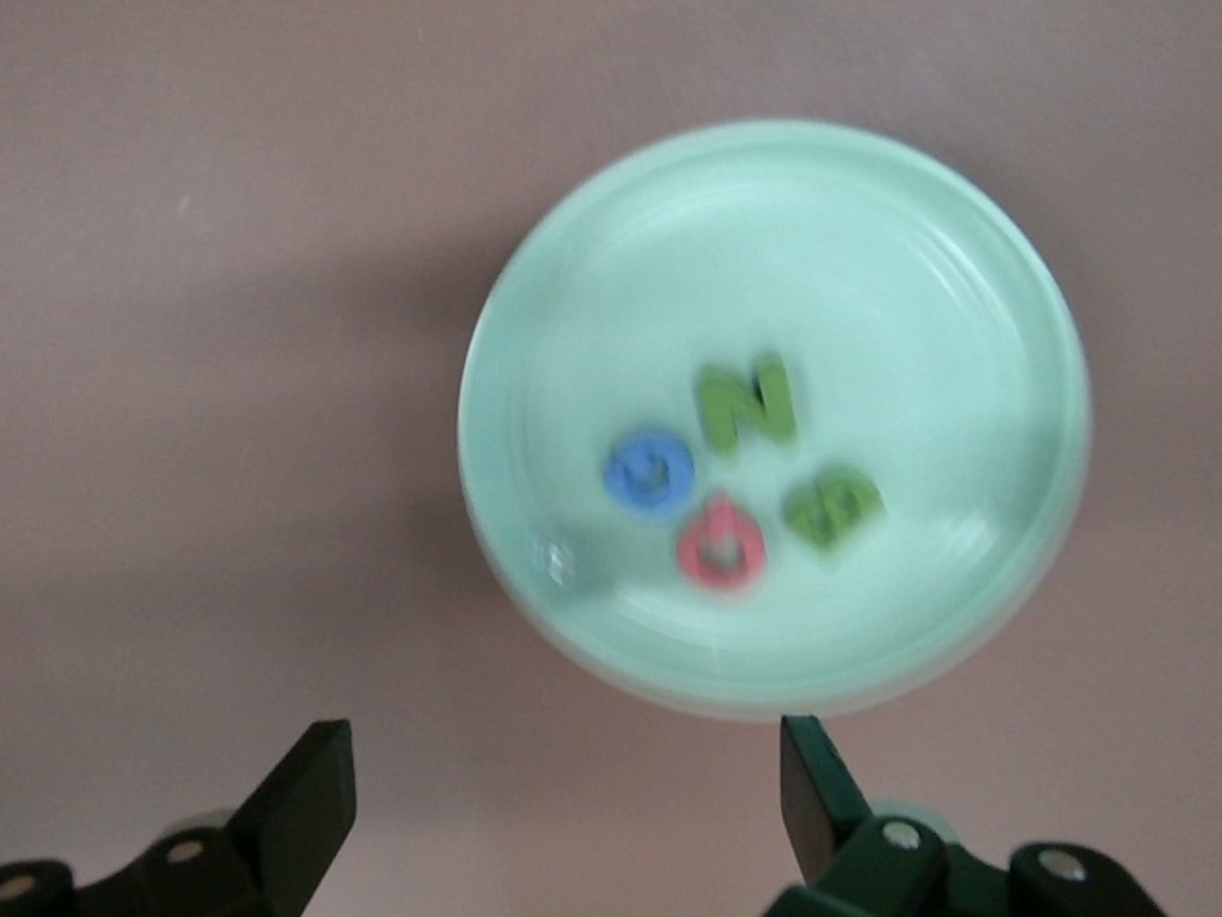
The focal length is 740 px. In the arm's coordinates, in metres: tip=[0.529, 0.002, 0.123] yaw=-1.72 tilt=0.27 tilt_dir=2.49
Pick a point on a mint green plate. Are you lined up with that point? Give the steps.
Mint green plate: at (991, 308)
Where the gripper would land: (624, 513)
Gap right in the image ≈ 0.118 m
Gap up in the image ≈ 0.075 m
Image right, in the arm's axes = (cos(yaw), sin(yaw)) = (cos(-1.72), sin(-1.72)) = (-0.149, -0.989)
Image up, in the arm's axes = (-sin(yaw), cos(yaw)) = (0.989, -0.149)
Move = gap right × image right + gap up × image up = 0.118 × (-0.149, -0.989) + 0.075 × (0.989, -0.149) = (0.057, -0.128) m
Target = tip + move = (0.529, 0.002) + (0.057, -0.128) = (0.586, -0.126) m
Length of the move = √(0.057² + (-0.128)²) = 0.140 m
Lined up (within 0.02 m)? 0.140 ≥ 0.02, so no
